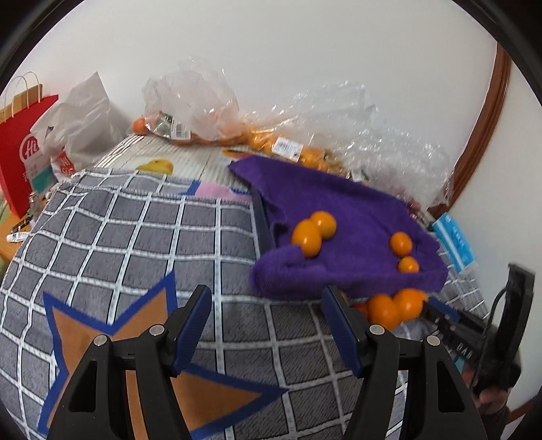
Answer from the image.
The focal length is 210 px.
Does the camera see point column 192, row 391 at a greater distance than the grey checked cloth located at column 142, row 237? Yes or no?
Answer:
no
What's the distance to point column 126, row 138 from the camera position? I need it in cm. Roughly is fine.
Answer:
That's 30 cm.
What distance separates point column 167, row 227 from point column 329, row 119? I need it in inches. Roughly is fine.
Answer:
Looks like 15 in.
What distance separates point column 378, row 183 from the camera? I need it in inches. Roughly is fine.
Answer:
It's about 16 in away.
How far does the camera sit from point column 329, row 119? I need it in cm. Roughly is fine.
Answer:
Looks like 38 cm.
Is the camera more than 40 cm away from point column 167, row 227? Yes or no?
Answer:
no
